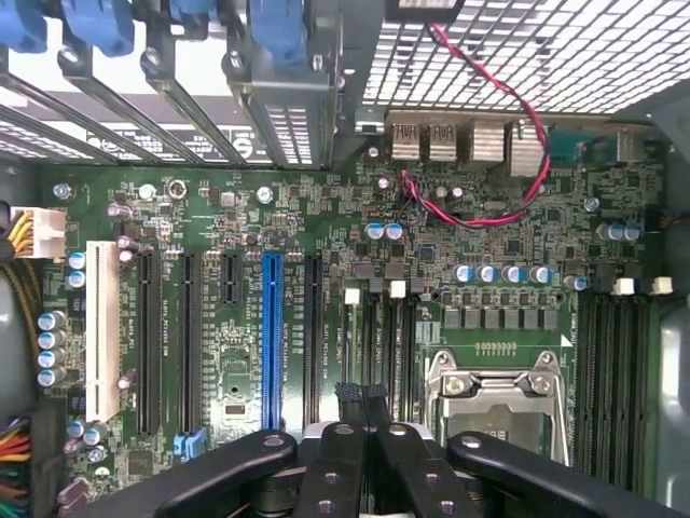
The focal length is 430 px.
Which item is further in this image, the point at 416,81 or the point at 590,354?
the point at 590,354

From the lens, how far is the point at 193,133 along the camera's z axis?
6.18 inches

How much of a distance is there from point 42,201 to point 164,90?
14.2cm

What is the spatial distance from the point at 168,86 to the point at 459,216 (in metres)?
0.147

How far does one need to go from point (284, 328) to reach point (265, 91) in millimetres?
133

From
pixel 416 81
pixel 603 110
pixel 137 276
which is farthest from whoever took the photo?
pixel 137 276

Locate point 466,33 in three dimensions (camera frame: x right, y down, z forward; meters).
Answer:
(0.034, -0.065, 0.118)

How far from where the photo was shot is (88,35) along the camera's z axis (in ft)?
0.314

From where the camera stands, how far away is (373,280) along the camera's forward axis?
20.0 centimetres

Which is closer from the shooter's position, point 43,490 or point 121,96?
point 121,96

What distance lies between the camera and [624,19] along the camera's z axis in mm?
111

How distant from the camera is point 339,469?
0.086 m

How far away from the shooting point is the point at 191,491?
7.9 cm

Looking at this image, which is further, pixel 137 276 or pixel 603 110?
pixel 137 276

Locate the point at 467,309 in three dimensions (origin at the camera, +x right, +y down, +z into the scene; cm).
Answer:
(6.3, 2.3, 21.7)

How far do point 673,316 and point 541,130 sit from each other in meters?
0.174

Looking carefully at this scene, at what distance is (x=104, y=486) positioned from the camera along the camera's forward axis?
214mm

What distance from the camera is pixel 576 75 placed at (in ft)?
0.478

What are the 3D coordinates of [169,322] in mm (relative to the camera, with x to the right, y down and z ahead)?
(-88, 29, 214)

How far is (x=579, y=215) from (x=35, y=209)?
26.6cm

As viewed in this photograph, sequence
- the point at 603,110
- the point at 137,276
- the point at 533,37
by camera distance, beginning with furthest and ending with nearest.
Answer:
the point at 137,276, the point at 603,110, the point at 533,37

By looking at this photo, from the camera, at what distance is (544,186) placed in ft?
0.730

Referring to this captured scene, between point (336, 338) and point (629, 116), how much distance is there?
17.0 centimetres
